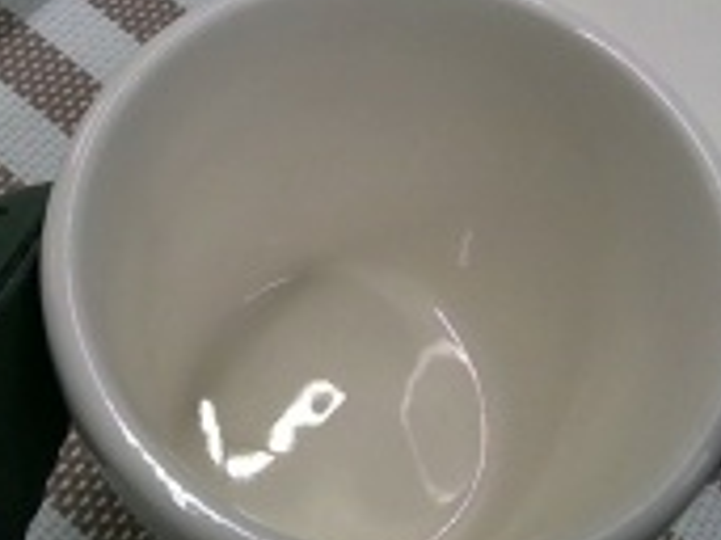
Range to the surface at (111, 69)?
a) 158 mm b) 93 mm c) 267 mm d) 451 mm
a) 158 mm
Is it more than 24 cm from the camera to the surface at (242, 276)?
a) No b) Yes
a) No
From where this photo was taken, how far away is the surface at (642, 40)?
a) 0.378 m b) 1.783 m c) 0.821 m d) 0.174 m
d) 0.174 m
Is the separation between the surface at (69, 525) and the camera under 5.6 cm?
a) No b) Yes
a) No
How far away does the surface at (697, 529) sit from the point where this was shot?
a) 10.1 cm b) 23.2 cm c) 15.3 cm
c) 15.3 cm
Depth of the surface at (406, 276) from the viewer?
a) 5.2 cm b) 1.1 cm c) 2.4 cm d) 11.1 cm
d) 11.1 cm
